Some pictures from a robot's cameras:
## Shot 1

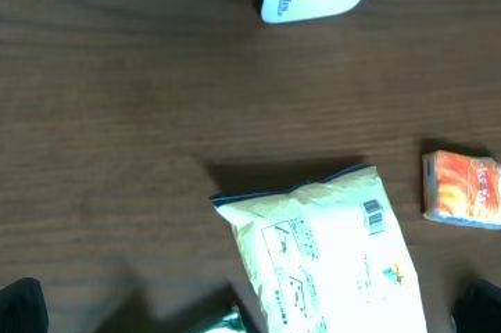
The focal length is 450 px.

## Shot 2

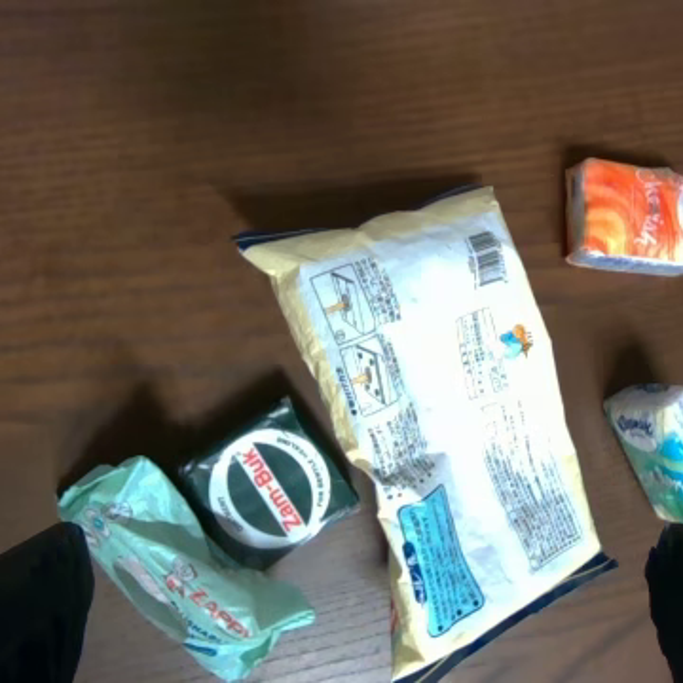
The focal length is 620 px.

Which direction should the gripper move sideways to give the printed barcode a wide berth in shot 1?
left
